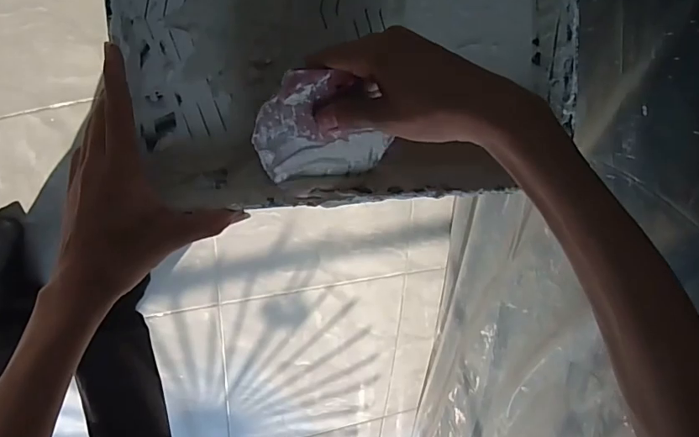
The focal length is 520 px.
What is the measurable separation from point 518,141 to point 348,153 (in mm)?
135

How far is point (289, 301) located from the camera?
0.998 meters

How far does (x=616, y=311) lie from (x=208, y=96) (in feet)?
0.949

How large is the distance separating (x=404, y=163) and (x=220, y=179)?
0.139 meters

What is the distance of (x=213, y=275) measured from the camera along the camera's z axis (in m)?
0.904

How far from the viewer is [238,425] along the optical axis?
1055 mm

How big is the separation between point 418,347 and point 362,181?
900 mm

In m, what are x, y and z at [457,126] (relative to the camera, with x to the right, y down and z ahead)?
(0.062, -0.053, 0.285)

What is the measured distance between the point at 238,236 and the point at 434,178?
57.1cm

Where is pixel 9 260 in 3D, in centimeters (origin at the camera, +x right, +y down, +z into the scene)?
(-53.7, 4.5, 69.5)

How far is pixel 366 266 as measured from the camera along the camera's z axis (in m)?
1.054

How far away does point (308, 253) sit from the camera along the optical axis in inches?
38.62

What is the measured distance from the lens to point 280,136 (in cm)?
33.9

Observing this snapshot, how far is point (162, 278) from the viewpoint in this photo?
86.0 centimetres

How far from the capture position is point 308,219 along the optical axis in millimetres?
956

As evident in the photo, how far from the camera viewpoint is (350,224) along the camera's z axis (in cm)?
99.0

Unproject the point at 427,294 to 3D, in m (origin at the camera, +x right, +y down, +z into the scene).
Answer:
(0.180, 0.166, 1.169)
